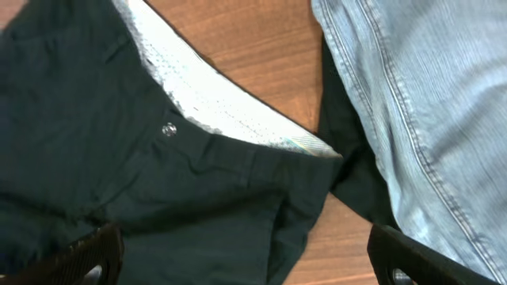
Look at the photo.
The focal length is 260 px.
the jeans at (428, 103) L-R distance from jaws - Right 16cm.
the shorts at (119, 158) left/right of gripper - Left.
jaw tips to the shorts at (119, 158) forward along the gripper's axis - 22cm.
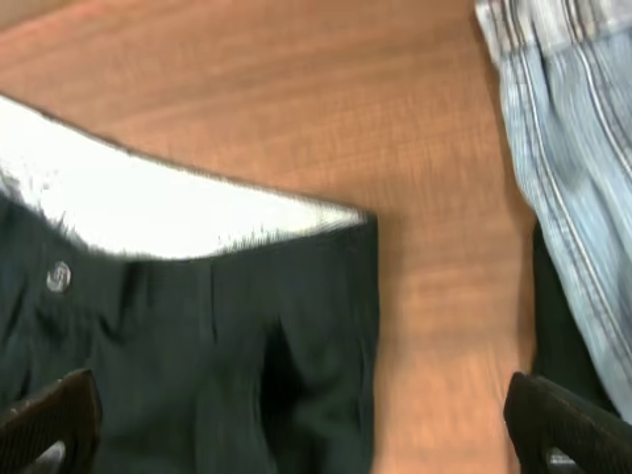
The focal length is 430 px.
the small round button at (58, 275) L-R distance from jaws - Left 17cm.
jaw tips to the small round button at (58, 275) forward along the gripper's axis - 18cm.
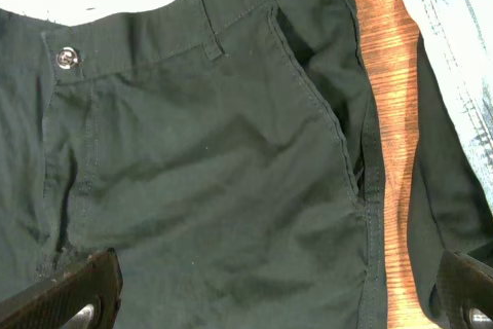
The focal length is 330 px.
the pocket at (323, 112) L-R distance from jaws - Right 2cm.
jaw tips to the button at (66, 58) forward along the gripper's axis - 18cm.
